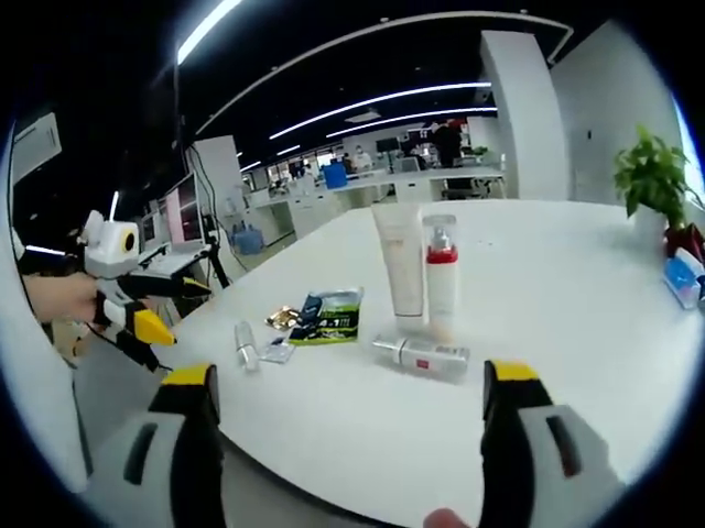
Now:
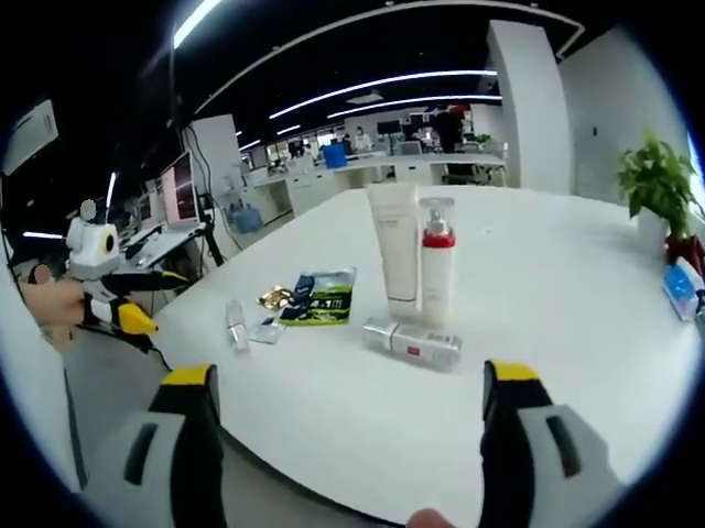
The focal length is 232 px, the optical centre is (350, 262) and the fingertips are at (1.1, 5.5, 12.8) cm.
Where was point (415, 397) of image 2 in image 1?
[426, 408]
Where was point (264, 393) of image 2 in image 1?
[276, 410]
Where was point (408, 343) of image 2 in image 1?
[417, 356]
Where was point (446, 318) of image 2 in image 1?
[453, 331]
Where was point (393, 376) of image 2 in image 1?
[402, 390]
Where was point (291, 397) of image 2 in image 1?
[303, 413]
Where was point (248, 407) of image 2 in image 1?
[258, 423]
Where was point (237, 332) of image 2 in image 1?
[247, 353]
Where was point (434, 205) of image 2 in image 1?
[437, 223]
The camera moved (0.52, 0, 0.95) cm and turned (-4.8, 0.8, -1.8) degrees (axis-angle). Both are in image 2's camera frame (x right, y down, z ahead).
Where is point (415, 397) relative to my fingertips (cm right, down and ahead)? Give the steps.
In image 1: (426, 408)
Lens distortion: too large to triangulate
Depth ≈ 20.5 cm
Right of the camera ≈ 6.8 cm
Down from the camera ≈ 14.1 cm
From the fingertips = (right, down, depth) − fingertips = (6.8, 14.1, 20.5) − (1.1, 5.5, 12.8) = (5.7, 8.6, 7.7) cm
If I closed now, would that point be between the fingertips? no
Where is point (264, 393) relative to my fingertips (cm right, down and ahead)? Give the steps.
In image 1: (276, 410)
Lens distortion: too large to triangulate
Depth ≈ 23.7 cm
Right of the camera ≈ -10.5 cm
Down from the camera ≈ 16.1 cm
From the fingertips = (right, down, depth) − fingertips = (-10.5, 16.1, 23.7) − (1.1, 5.5, 12.8) = (-11.6, 10.6, 10.9) cm
If I closed now, would that point be between the fingertips? no
